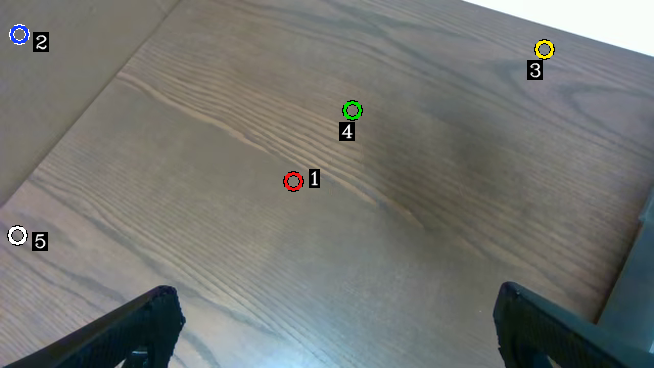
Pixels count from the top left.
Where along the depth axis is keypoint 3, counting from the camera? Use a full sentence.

In camera coordinates, keypoint 3 has a depth of 0.458m.

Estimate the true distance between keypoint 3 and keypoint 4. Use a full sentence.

distance from keypoint 3 to keypoint 4 is roughly 0.283m

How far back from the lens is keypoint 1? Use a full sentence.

Along the camera's viewing axis, keypoint 1 is 0.425m out.

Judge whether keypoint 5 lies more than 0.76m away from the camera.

nope

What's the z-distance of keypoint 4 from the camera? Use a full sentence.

Keypoint 4 has a depth from the camera of 0.453m.

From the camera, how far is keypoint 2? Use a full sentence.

Keypoint 2 is at a depth of 0.400m.

